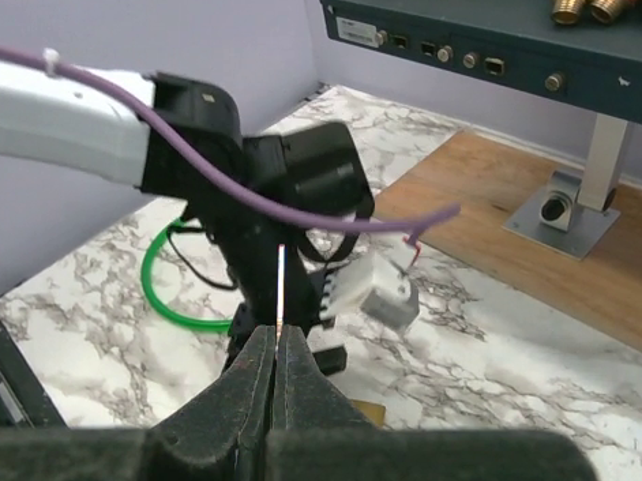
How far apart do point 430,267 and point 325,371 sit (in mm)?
296

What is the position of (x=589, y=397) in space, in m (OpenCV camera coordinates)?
(0.252, 0.147, 0.501)

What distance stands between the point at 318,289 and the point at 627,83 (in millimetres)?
257

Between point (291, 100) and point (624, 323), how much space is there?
72.4 cm

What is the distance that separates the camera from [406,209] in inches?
28.38

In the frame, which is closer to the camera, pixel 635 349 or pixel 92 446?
pixel 92 446

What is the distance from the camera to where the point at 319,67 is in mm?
1064

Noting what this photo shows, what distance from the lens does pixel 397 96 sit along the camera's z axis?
37.85 inches

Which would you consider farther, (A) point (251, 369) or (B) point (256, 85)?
(B) point (256, 85)

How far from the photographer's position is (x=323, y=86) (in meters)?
1.096

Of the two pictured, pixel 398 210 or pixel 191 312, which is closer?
pixel 191 312

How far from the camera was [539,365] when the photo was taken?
1.751 ft

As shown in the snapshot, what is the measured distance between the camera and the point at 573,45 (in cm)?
35.6

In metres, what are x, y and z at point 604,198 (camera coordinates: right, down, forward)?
(0.302, -0.045, 0.580)

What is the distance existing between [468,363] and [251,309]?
252 mm

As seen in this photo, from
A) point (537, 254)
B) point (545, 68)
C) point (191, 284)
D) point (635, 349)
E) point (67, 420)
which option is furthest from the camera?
point (191, 284)

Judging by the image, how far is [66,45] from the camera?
0.726m

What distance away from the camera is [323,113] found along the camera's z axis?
96.8 cm

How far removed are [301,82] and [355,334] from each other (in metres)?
0.621

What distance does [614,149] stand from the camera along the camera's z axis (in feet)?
1.767

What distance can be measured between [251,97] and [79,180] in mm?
343

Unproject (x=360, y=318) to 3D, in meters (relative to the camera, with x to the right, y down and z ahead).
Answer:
(0.045, 0.089, 0.613)

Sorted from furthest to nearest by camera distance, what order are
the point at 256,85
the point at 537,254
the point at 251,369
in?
the point at 256,85 > the point at 537,254 > the point at 251,369
